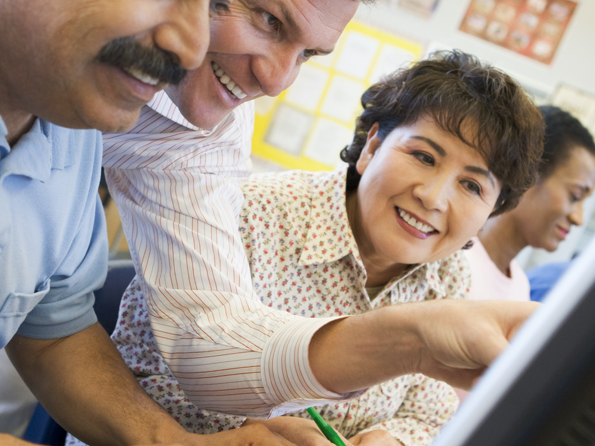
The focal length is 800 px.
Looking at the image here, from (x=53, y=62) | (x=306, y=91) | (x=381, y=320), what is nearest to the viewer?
(x=53, y=62)

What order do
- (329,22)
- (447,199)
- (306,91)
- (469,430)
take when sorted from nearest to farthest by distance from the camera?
(469,430) → (329,22) → (447,199) → (306,91)

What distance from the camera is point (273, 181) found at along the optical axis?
1.44 meters

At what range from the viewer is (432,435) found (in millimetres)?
1371

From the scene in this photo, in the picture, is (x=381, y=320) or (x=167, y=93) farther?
(x=167, y=93)

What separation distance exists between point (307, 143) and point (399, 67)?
106 inches

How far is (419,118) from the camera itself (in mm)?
1500

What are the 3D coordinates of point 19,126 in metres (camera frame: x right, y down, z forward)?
(-0.29, -0.10, 0.82)

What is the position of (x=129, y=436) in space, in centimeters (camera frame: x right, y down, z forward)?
(-19, 25, 90)

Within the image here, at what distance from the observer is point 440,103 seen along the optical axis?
1.47m

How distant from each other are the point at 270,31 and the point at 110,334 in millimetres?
548

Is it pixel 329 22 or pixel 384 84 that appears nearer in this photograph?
pixel 329 22

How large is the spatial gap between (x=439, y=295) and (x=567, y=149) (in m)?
1.19

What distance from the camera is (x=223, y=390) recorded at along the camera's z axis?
1062 mm

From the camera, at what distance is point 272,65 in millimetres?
1124

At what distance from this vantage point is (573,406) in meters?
0.38

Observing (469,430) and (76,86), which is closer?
(469,430)

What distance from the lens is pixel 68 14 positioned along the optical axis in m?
0.71

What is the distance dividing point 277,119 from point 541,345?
3.97 m

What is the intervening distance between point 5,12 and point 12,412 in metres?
0.92

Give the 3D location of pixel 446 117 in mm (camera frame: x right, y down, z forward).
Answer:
(266, -189, 1467)

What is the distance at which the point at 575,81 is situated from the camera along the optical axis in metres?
4.31

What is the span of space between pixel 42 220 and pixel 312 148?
11.4 feet
